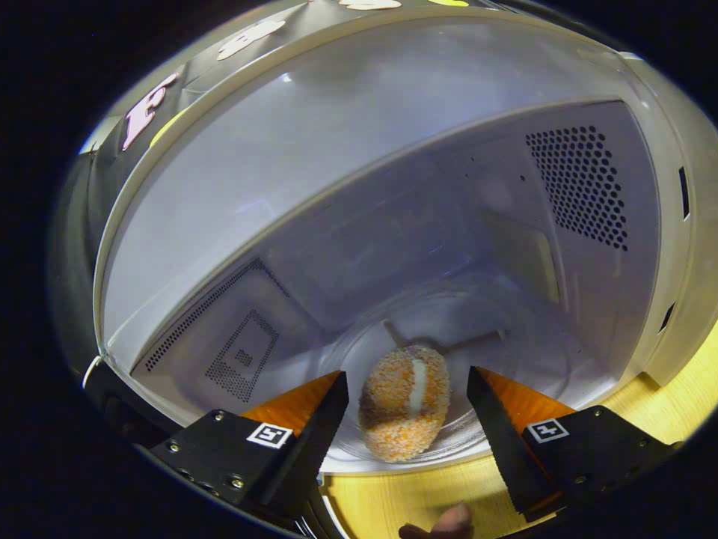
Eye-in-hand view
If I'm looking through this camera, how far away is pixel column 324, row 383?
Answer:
Around 12.7 cm
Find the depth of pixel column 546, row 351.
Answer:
Around 12.5 cm
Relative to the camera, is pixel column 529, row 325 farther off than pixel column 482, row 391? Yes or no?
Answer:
Yes
